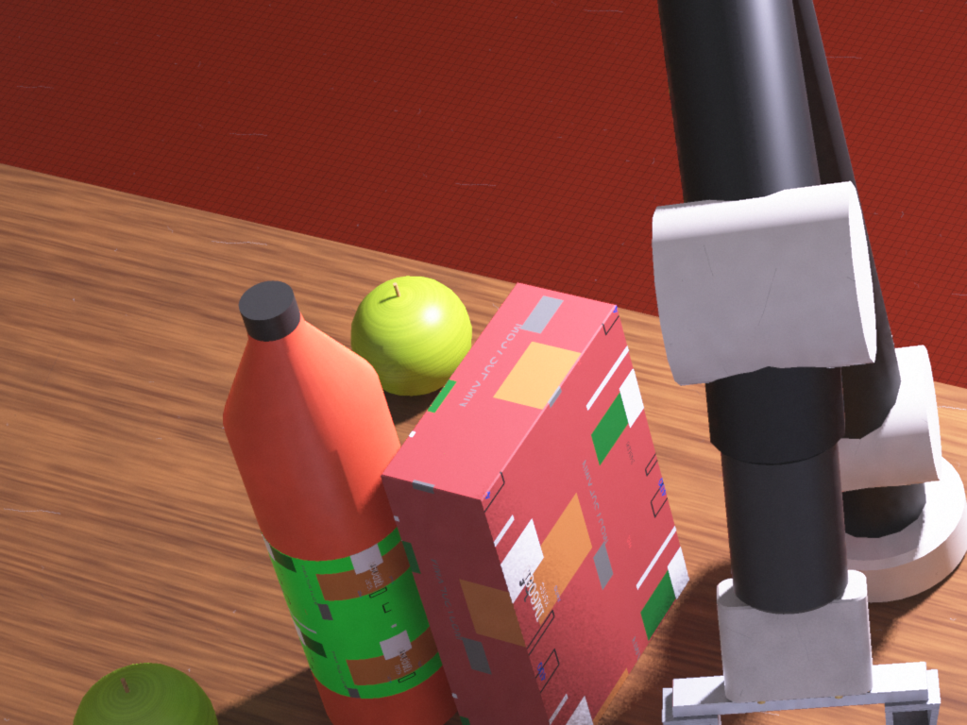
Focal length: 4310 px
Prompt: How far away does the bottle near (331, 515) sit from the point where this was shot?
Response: About 232 centimetres.

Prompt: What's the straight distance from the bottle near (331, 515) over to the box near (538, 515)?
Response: About 11 centimetres.

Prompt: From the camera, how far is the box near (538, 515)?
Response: About 232 centimetres.

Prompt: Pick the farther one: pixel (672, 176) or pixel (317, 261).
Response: Pixel (672, 176).

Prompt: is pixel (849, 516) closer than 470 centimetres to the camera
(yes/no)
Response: Yes.

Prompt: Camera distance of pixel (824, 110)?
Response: About 218 centimetres.

